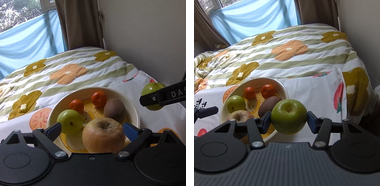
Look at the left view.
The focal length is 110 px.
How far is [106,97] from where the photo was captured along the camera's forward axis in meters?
0.268

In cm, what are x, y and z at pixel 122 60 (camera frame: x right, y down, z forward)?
(23.6, -25.7, 80.1)

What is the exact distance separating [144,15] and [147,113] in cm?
79.5

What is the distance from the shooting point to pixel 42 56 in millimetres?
1352

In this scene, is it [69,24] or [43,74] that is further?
[69,24]

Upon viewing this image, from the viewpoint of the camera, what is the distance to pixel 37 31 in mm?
1129

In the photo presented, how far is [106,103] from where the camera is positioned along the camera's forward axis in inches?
9.81

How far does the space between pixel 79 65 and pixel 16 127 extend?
28.47 inches

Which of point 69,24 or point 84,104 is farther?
point 69,24

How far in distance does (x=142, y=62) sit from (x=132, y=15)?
0.453 m

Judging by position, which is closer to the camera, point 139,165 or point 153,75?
point 139,165

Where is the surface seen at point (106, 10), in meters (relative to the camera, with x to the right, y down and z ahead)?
(0.163, -0.968, 0.956)

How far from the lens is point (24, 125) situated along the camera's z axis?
257 millimetres

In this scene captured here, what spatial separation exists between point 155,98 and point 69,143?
0.609 ft

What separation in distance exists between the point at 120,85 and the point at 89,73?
46.3 centimetres

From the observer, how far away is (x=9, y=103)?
2.121 feet

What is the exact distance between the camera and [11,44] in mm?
1034

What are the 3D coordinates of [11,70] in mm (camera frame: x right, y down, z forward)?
(-1191, -350, 1217)

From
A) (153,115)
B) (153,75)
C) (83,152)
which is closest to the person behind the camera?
(83,152)

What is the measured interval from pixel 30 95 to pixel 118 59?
2.385 ft

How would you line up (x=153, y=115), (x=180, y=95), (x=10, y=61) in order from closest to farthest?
(x=180, y=95) → (x=153, y=115) → (x=10, y=61)

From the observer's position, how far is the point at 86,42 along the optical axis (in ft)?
4.441

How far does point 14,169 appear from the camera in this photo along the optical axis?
0.113 feet
